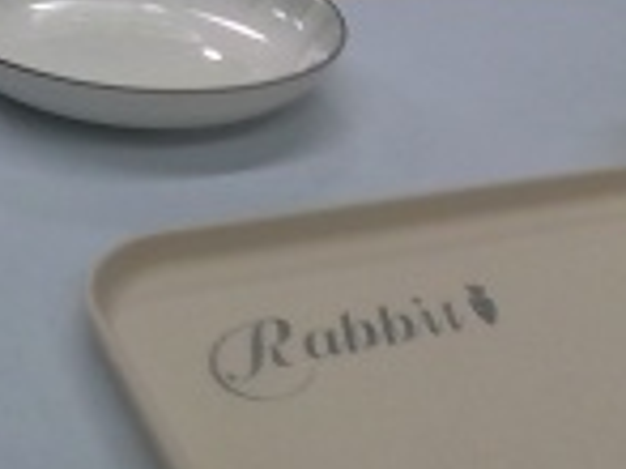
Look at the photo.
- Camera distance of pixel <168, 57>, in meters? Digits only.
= 0.419
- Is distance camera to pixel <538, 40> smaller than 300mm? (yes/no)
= no
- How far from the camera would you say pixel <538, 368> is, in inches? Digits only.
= 11.1
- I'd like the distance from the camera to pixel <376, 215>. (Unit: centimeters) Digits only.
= 32.4
